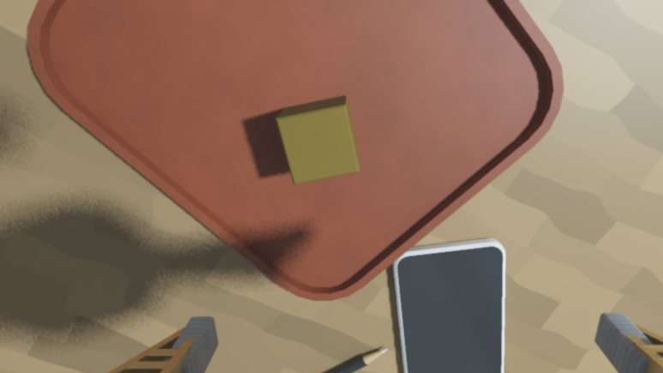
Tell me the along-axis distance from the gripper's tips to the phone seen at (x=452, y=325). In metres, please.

Looks like 0.132 metres.

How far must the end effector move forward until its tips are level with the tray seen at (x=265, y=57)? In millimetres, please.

131 millimetres.

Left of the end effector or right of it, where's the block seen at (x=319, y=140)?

From what I can see, left.

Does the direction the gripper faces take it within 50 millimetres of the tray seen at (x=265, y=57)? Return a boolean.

False

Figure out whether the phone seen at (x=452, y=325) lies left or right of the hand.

I'd say right.

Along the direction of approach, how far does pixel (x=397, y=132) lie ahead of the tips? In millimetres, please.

Around 134 millimetres to go.

